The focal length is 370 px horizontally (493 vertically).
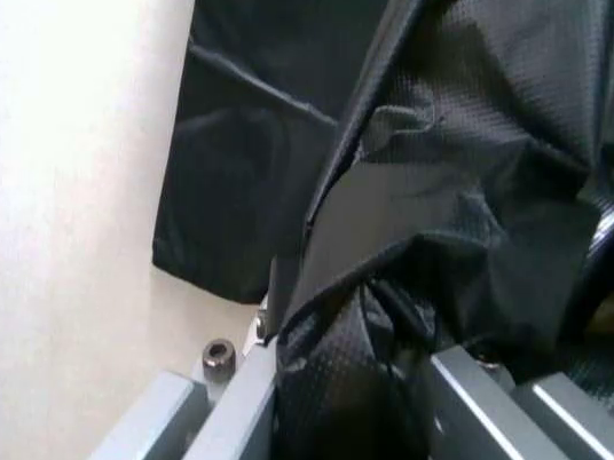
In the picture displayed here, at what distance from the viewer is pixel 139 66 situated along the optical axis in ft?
0.95

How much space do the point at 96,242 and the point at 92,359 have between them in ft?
0.36

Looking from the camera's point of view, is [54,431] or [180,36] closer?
[180,36]

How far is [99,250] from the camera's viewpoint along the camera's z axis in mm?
334

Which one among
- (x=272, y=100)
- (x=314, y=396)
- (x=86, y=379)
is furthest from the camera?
(x=86, y=379)

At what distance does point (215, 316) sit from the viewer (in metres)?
0.41

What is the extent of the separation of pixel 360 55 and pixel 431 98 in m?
0.20

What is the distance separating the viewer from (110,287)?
1.151 ft

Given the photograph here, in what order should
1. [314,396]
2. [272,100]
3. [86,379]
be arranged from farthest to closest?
[86,379] → [272,100] → [314,396]

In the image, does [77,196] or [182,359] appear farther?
[182,359]

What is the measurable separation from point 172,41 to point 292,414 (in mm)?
276

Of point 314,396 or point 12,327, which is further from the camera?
point 12,327

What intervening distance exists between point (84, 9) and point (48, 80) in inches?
1.93

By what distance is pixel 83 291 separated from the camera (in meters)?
0.34

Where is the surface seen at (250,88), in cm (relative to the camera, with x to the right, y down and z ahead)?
(-4.2, -7.8, 27.5)

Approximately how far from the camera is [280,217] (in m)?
0.30

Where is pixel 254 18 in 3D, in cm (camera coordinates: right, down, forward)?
(-3.7, -11.2, 26.5)

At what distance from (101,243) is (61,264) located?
0.125 ft

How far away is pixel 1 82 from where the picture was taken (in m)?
0.26

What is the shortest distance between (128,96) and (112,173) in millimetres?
53

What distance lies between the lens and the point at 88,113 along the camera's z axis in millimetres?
290

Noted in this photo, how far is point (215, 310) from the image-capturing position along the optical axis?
1.329 ft

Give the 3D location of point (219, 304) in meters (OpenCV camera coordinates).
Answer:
(-0.096, 0.062, 0.404)
